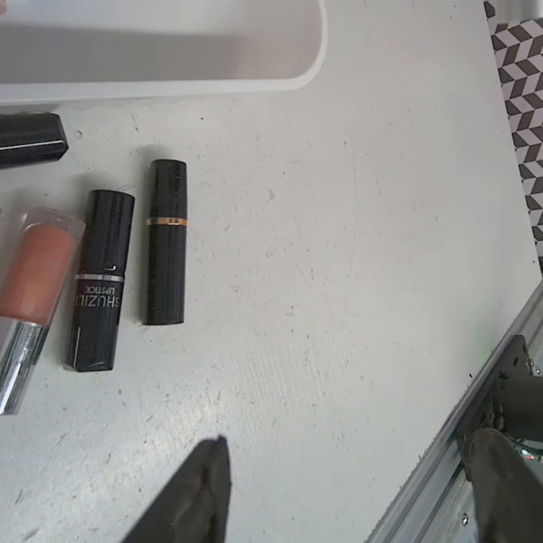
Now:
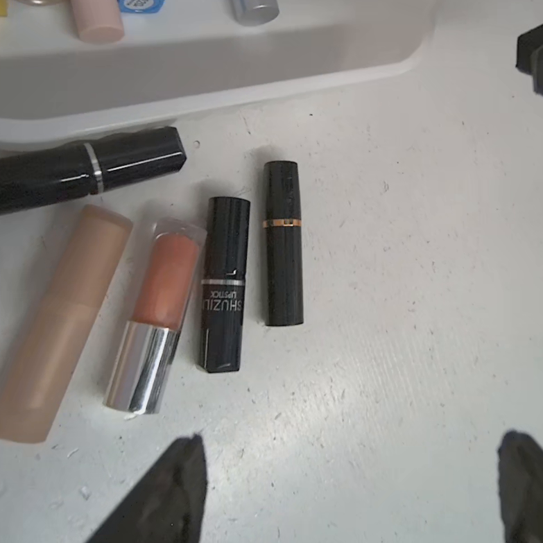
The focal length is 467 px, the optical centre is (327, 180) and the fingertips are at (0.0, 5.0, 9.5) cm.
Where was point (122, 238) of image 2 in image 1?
out of view
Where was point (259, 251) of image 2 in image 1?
[141, 248]
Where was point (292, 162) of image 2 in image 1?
[182, 162]
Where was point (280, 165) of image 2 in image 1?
[169, 164]
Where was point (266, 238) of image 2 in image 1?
[149, 235]
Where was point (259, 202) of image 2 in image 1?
[143, 199]
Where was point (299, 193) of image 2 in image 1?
[186, 194]
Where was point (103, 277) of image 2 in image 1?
out of view
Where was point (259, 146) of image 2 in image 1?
[146, 144]
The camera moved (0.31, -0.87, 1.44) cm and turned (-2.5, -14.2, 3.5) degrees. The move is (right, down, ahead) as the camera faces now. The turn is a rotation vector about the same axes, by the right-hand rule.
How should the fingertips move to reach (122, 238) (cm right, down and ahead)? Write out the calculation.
In image 1: out of view, so can't triangulate
Depth by eye ≈ 20.2 cm
Right of the camera = (x − centre x) × depth / focal length = (122 − 327) × 20.2 / 467 = -8.9 cm
Down from the camera = (y − centre y) × depth / focal length = (238 − 180) × 20.2 / 467 = 2.5 cm
From the fingertips = (right, down, depth) − fingertips = (-8.9, 2.5, 20.2) − (0.0, 5.0, 9.5) = (-8.9, -2.5, 10.7) cm
Is that point where the fingertips would close? no
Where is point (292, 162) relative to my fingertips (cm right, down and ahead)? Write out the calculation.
In image 1: (182, 162)
Lens distortion: small
With the camera's turn undone = (182, 162) rotated by (2.5, 14.2, -3.5) degrees = (301, 148)
Shift in y = 148 − 162 = -14 px
Pixels from centre = 148 − 180 = -32 px
Depth = (focal length × move down − pixels from centre × move ahead) / shift = (467 × (-0.87) − (-32) × 1.44) / (-14) = (-406.29 − (-46.08)) / (-14) = -360.21 / (-14) = 25.7 cm
Right of the camera = (x − centre x) × depth / focal length = (292 − 327) × 25.7 / 467 = -1.9 cm
Down from the camera = (y − centre y) × depth / focal length = (162 − 180) × 25.7 / 467 = -1.0 cm
From the fingertips = (right, down, depth) − fingertips = (-1.9, -1.0, 25.7) − (0.0, 5.0, 9.5) = (-1.9, -6.0, 16.2) cm
Is that point where the fingertips would close? no
